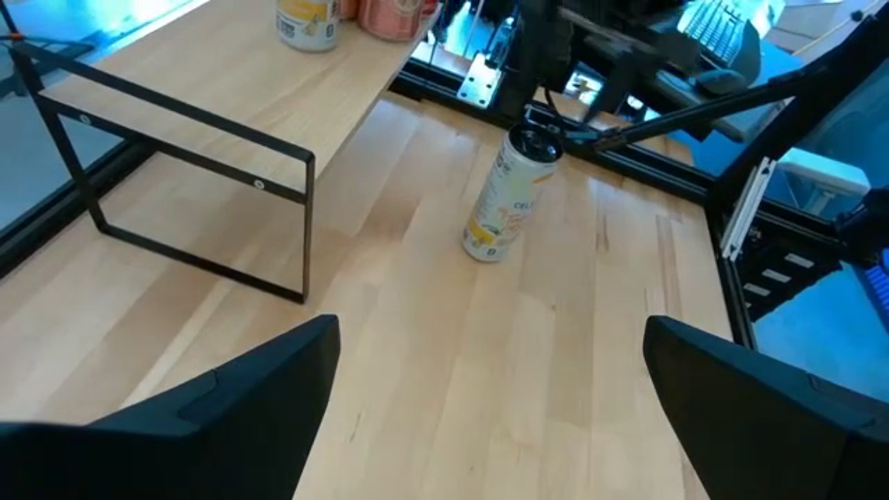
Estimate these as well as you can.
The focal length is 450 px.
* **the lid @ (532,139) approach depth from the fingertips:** 33.7 centimeters
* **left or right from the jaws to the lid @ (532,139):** right
